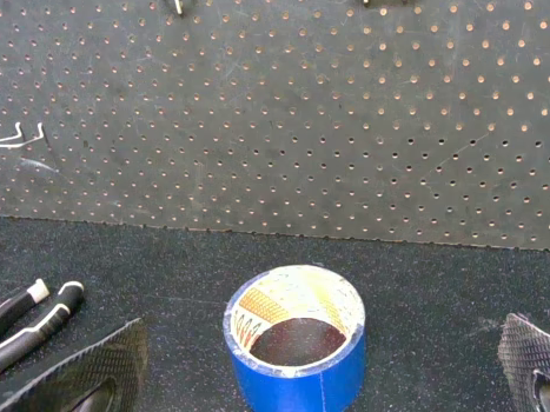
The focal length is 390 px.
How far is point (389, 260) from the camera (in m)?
0.36
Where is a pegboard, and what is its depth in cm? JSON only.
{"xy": [471, 115], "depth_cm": 31.2}
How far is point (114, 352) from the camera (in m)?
0.08
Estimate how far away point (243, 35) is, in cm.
31.9
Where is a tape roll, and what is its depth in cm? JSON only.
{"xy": [300, 294], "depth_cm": 29.1}
